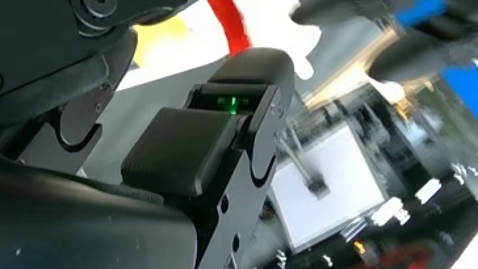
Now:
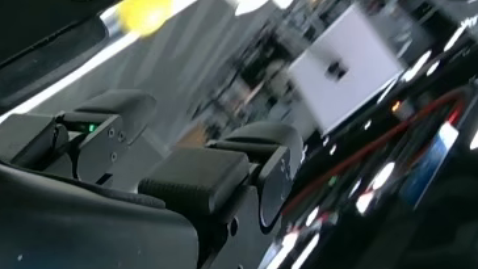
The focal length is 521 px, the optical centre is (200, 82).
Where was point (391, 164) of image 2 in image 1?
out of view
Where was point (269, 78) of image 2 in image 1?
hidden
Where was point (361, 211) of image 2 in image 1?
out of view
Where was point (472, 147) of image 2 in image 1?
out of view
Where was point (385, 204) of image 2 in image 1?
out of view
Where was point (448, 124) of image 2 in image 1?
out of view
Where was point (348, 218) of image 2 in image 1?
out of view
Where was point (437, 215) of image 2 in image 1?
out of view
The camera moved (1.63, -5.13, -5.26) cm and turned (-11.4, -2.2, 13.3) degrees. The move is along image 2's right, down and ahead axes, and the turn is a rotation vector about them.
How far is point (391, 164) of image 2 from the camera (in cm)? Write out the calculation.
In image 1: out of view, so can't triangulate
Estimated depth: about 452.9 cm
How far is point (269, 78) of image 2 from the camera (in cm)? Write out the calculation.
In image 1: hidden, so can't triangulate
Estimated depth: about 415.6 cm
